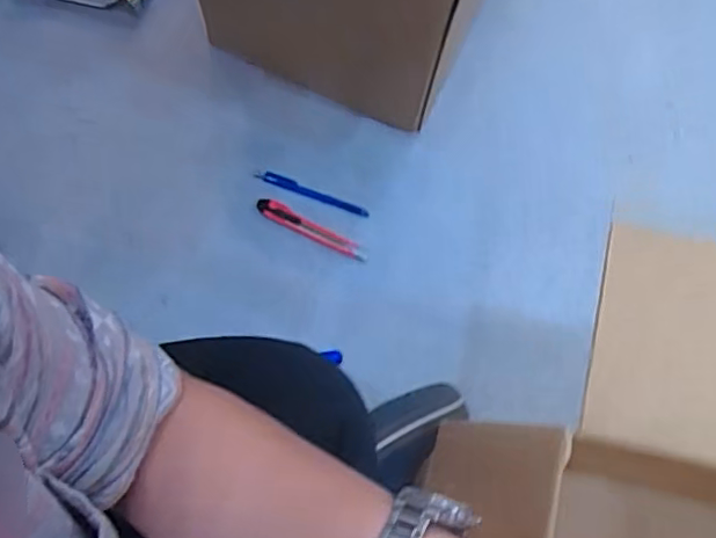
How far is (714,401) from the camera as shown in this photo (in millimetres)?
411

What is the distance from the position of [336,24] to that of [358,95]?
140mm

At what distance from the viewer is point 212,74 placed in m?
0.786

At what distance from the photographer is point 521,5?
32.00 inches

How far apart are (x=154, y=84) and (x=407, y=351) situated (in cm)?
44.5

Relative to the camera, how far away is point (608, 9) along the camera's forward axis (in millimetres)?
850

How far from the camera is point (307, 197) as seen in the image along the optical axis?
74.8 cm

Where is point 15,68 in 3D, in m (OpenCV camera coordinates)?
(-0.418, -0.244, 0.793)

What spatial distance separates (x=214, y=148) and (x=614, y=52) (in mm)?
517

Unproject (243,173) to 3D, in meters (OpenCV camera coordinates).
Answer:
(-0.133, -0.111, 0.754)

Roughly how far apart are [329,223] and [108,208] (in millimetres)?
257

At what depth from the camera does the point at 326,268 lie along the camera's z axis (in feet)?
2.388

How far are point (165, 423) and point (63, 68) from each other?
59.4 cm

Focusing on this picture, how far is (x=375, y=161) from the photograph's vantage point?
30.04 inches

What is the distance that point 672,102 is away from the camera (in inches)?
32.19

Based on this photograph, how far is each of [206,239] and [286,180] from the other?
114 millimetres

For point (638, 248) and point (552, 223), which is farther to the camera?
point (552, 223)

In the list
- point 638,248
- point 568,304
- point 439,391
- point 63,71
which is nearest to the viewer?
point 638,248

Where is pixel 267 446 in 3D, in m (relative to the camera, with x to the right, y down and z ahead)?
(-0.052, 0.101, 0.370)

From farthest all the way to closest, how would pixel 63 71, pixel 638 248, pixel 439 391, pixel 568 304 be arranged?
pixel 63 71 > pixel 568 304 > pixel 439 391 > pixel 638 248

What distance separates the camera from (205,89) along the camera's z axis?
784mm

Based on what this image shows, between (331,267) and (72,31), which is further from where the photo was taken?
(72,31)

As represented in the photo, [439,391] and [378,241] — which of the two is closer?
[439,391]
